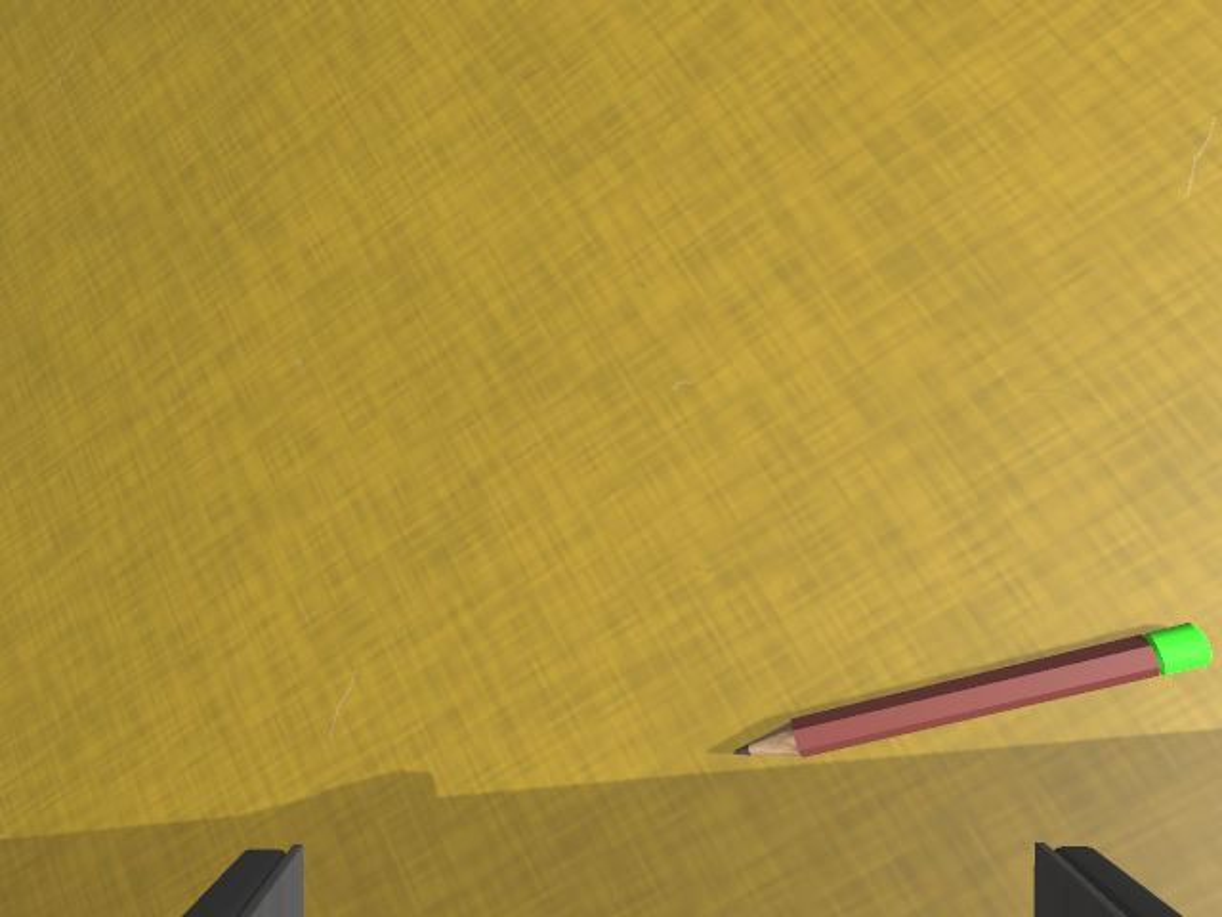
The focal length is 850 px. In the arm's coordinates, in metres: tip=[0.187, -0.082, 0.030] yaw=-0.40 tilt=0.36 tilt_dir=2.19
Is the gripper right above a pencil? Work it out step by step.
Pencil: pixel (990, 692)
Going straight down, the gripper lands at: (765, 754)
Offset right in the image ~ 0.052 m
Offset up in the image ~ 0.019 m
Image right, in the arm's axes = (cos(yaw), sin(yaw)) = (cos(-0.40), sin(-0.40)) = (0.921, -0.389)
Image up, in the arm's axes = (-sin(yaw), cos(yaw)) = (0.389, 0.921)
Move = offset right * image right + offset up * image up = 0.052 * (0.921, -0.389) + 0.019 * (0.389, 0.921) = (0.055, -0.003) m
Goal = tip + move = (0.187, -0.082) + (0.055, -0.003) = (0.242, -0.085) m
Distance to move = sqrt(0.055**2 + (-0.003)**2) = 0.055 m
Lined up (within 0.02 m)? 0.055 >= 0.02, so no
